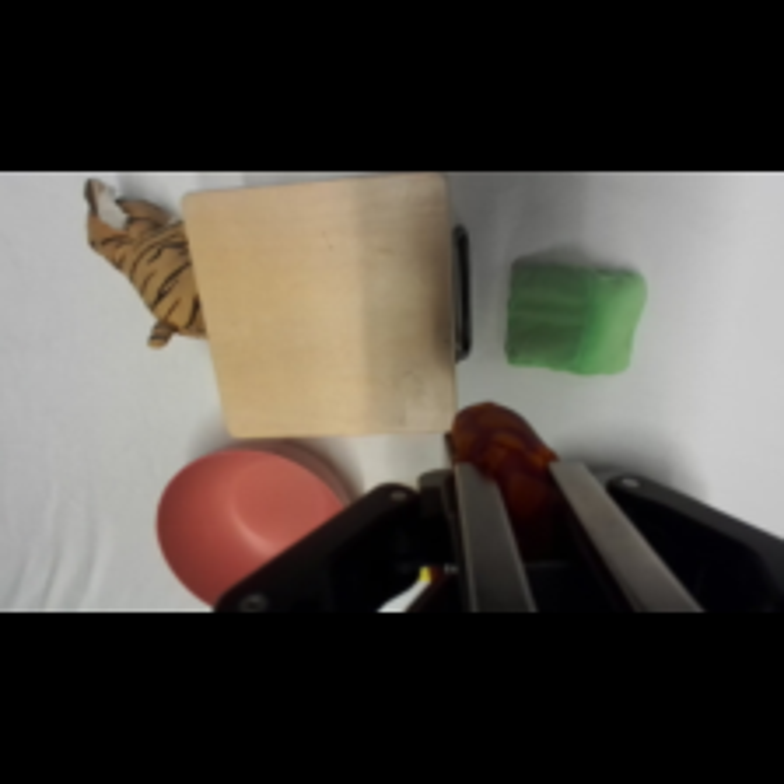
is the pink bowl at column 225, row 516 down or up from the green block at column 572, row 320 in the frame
Down
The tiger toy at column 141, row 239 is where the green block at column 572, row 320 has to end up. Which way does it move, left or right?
Left
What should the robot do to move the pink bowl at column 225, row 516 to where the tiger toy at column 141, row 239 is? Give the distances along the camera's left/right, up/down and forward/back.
12 mm left; 226 mm up; 118 mm back
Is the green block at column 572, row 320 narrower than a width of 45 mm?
No
